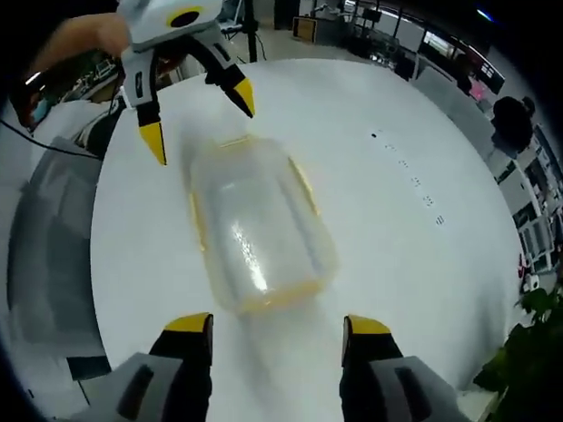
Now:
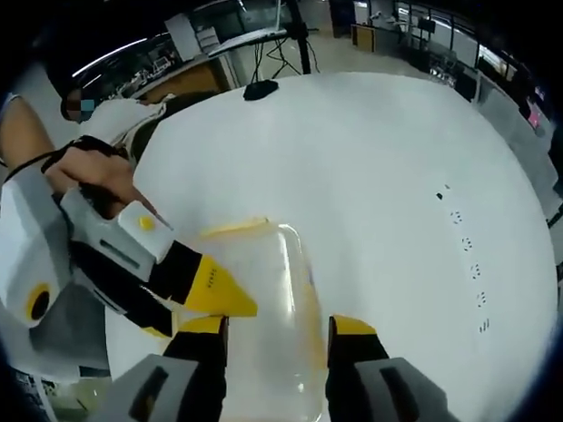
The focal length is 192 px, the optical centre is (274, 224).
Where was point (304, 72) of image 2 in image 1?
[251, 60]
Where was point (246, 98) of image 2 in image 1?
[206, 82]
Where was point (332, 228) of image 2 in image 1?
[298, 157]
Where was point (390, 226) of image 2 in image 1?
[340, 154]
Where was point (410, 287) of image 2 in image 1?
[366, 190]
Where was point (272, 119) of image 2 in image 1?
hidden
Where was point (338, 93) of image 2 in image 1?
[286, 74]
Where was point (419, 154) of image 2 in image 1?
[355, 112]
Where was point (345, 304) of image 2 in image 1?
[322, 203]
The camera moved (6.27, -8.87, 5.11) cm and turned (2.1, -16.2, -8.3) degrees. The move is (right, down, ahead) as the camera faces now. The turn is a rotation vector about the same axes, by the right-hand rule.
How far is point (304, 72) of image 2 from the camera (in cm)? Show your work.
In image 1: (251, 60)
Lens distortion: too large to triangulate
Estimated depth ≈ 62.7 cm
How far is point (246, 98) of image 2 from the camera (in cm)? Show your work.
In image 1: (206, 82)
Lens distortion: too large to triangulate
Estimated depth ≈ 40.7 cm
